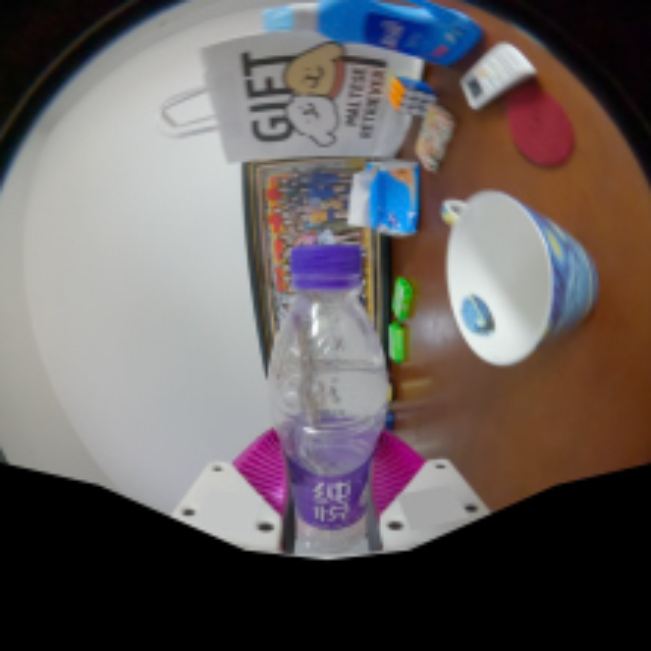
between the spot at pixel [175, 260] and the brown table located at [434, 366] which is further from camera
The spot at pixel [175, 260].
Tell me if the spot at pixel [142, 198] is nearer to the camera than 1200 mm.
Yes.
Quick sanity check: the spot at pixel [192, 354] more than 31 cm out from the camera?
Yes.
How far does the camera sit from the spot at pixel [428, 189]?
35.2 cm.
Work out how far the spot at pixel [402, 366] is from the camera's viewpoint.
58.2 cm.
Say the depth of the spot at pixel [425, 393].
45.3 cm.
